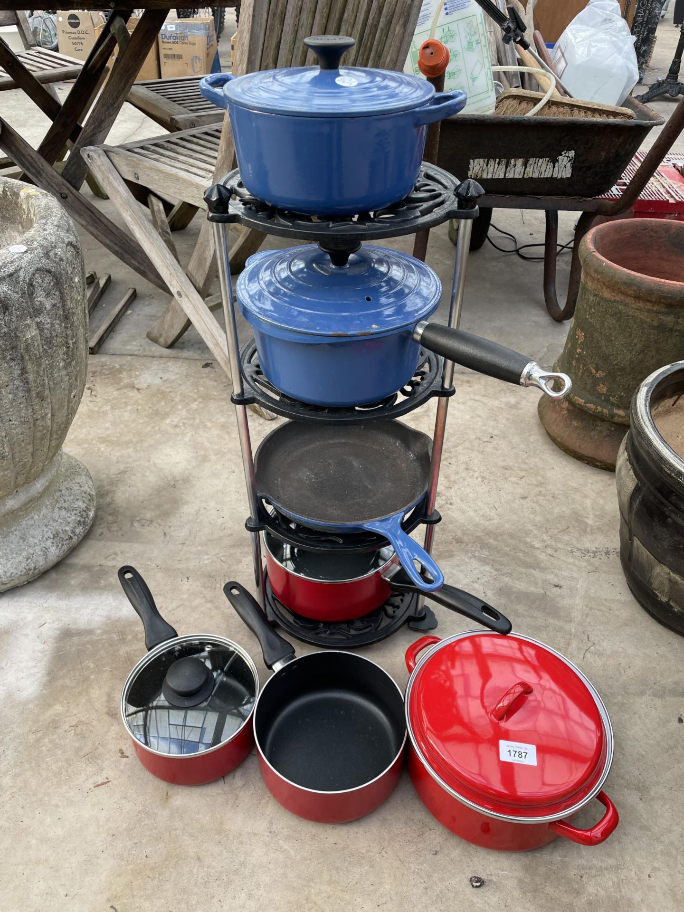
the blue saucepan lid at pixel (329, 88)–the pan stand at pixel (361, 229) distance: 5.1 in
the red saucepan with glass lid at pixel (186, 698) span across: 6.8 in
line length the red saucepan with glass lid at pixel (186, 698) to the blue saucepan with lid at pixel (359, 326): 19.8 in
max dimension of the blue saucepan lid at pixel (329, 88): 7.6 in
